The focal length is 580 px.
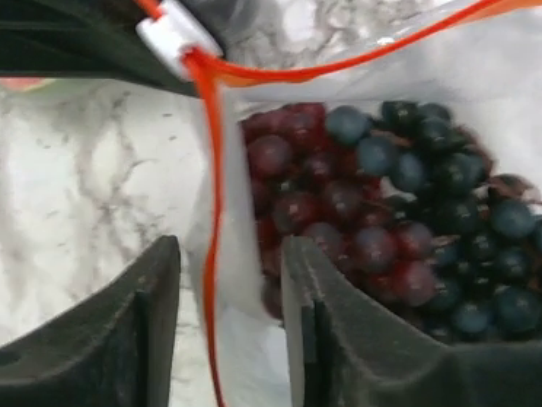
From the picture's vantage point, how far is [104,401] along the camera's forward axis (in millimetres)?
92

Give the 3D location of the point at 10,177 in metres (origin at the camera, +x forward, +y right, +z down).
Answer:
(0.400, -0.184, -0.019)

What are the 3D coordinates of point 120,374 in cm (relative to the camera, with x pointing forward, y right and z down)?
(10.1, -2.6, 3.0)

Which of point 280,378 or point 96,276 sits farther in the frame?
point 96,276

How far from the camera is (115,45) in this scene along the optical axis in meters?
0.132

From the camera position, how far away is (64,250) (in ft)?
1.255

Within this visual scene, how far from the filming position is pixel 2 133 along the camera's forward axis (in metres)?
0.408

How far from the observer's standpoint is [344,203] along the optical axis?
0.247 m

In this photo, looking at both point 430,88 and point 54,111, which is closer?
point 430,88

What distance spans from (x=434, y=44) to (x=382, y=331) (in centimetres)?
32.8

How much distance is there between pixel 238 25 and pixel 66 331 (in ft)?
0.960

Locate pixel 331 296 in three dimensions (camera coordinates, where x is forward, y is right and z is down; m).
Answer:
(0.105, 0.011, 0.017)

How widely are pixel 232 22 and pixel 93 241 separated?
0.169 metres

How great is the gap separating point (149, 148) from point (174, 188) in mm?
35

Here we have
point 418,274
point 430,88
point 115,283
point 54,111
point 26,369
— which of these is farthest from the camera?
point 54,111

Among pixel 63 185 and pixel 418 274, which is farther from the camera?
pixel 63 185

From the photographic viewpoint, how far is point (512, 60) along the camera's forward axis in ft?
1.198

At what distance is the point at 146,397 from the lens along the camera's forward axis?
114mm

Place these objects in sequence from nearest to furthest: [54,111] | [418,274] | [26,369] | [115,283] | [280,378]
[26,369], [115,283], [418,274], [280,378], [54,111]

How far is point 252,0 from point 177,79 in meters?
0.224

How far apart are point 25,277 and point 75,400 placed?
33.5 centimetres

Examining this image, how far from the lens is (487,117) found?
1.180 ft

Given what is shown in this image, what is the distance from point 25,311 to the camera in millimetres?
377
